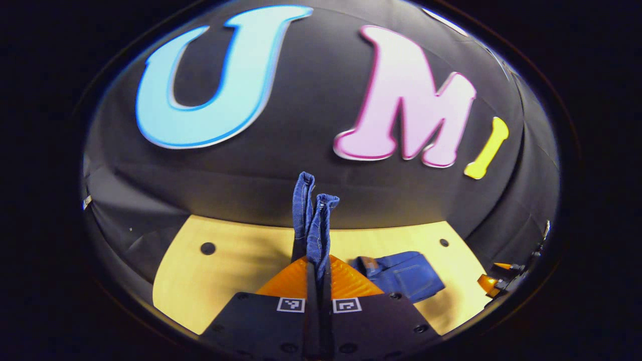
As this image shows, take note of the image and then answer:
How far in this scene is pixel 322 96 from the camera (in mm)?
197

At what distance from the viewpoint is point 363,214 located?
0.431 m

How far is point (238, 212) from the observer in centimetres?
40.1

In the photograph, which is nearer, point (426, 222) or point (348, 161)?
point (348, 161)

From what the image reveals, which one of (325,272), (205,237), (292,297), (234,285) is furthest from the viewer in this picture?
(205,237)

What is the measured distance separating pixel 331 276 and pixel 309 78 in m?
0.255

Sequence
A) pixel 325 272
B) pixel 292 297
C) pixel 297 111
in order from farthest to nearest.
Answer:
pixel 297 111, pixel 325 272, pixel 292 297

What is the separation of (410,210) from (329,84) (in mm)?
457

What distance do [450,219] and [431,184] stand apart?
0.433m

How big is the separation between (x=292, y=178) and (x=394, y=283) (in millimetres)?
416

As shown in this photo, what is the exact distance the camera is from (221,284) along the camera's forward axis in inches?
11.10

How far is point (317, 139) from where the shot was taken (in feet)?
0.802

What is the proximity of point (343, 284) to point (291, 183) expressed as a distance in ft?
0.811

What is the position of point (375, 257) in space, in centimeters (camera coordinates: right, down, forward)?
(17.2, 26.6, 43.4)

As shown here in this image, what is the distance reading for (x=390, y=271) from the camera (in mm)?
361

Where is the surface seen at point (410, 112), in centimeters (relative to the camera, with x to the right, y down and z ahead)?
(15.5, -13.9, 22.0)

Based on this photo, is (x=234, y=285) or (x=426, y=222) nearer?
(x=234, y=285)

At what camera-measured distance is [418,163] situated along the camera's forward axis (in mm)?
301

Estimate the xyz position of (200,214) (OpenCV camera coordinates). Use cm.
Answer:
(-40.7, 11.9, 42.3)

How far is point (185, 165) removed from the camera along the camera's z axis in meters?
0.243

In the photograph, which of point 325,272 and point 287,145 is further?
point 287,145

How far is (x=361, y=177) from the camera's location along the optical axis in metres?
0.315

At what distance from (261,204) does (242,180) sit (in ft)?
0.326
